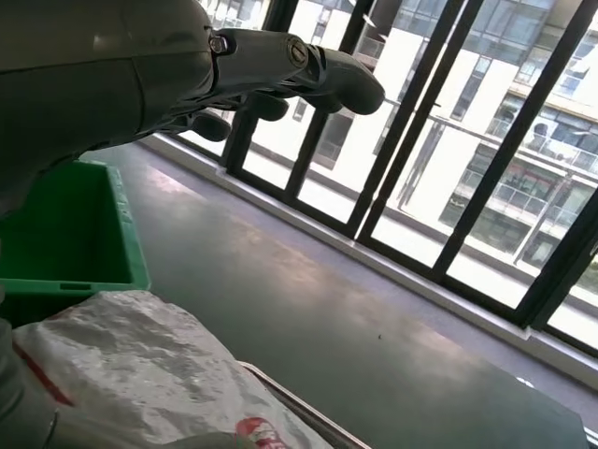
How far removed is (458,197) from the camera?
9.034 feet

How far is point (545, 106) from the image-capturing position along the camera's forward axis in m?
2.47

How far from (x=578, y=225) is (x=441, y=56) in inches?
52.03

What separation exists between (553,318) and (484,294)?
0.41 m

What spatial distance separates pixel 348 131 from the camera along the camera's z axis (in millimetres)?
2961

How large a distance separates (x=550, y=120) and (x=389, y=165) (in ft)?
3.19

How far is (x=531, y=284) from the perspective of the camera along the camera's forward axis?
2.65 meters

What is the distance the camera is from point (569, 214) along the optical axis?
8.224 ft

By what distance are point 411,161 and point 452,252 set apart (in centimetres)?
67.5

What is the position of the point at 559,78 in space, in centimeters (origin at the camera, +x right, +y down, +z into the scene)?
(149.9, -84.5, 242.2)

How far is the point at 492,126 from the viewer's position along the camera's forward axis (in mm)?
2603

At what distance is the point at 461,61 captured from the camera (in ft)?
8.56

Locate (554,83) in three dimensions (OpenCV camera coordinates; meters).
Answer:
(1.480, -0.817, 2.433)

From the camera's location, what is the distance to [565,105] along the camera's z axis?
95.77 inches

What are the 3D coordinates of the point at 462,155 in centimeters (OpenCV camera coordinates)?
(105.6, -44.7, 270.2)

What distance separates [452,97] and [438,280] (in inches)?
47.88

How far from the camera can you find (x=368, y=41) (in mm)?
2809

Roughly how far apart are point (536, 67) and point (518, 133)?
1.249 ft
